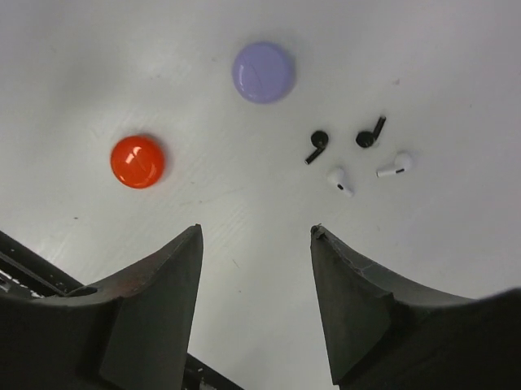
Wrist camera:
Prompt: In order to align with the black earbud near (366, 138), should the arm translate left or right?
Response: right

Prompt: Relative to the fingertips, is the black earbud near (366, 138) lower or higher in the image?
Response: higher

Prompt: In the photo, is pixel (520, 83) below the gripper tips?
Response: no

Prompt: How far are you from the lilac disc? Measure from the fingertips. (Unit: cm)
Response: 16 centimetres

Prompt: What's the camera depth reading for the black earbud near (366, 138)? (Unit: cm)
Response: 28 centimetres

